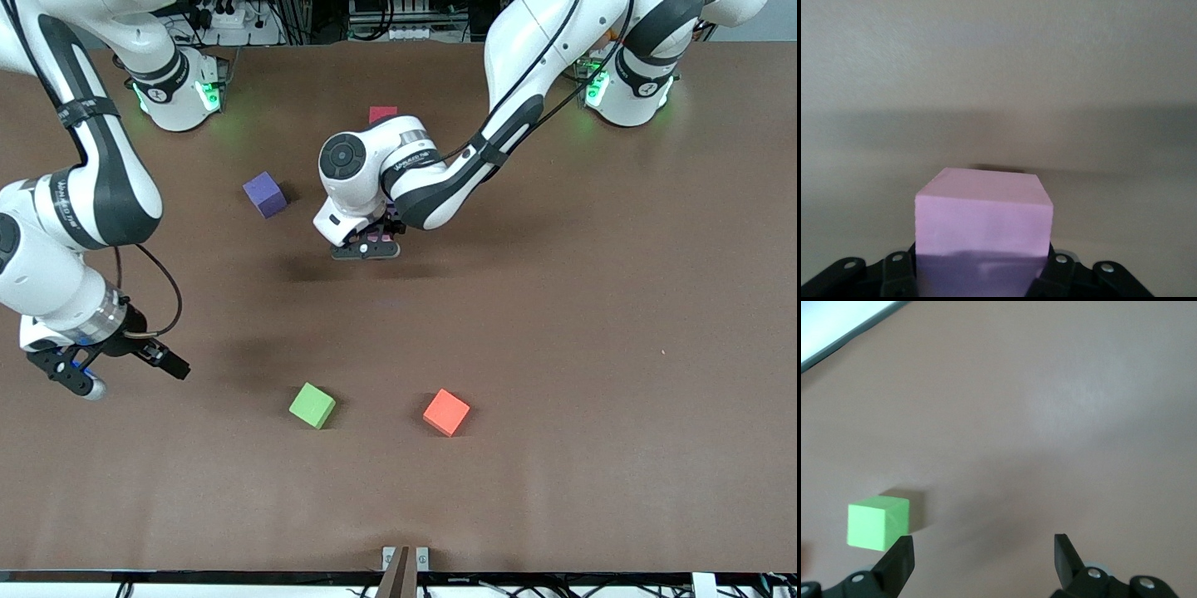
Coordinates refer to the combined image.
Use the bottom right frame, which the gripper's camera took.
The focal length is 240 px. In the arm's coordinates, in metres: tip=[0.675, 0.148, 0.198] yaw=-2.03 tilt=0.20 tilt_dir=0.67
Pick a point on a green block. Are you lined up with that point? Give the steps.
Green block: pixel (878, 521)
Going straight down, the gripper lands at: (1015, 484)
Gap right in the image ≈ -0.190 m
Gap up in the image ≈ -0.045 m
Image right, in the arm's axes = (cos(yaw), sin(yaw)) = (cos(-2.03), sin(-2.03)) = (-0.443, -0.896)
Image up, in the arm's axes = (-sin(yaw), cos(yaw)) = (0.896, -0.443)
Move = gap right × image right + gap up × image up = -0.190 × (-0.443, -0.896) + (-0.045) × (0.896, -0.443) = (0.044, 0.190) m
Goal = tip + move = (0.675, 0.148) + (0.044, 0.190) = (0.719, 0.338) m
Distance to move = √(0.044² + 0.190²) = 0.195 m
Lined up (within 0.02 m)? 0.195 ≥ 0.02, so no
